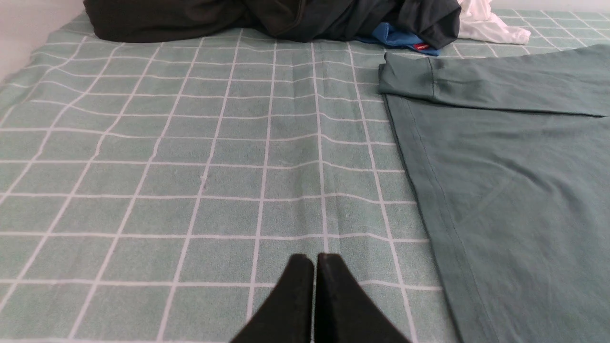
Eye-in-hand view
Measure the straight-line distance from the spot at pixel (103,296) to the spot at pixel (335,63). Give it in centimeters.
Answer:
37.0cm
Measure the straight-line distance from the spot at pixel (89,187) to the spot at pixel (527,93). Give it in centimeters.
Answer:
45.2cm
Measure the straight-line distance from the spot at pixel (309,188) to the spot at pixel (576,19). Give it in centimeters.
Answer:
62.4cm
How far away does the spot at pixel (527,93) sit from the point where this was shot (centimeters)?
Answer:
48.3cm
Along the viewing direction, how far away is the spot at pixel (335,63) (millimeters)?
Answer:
522mm
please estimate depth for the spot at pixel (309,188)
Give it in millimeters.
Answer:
339mm
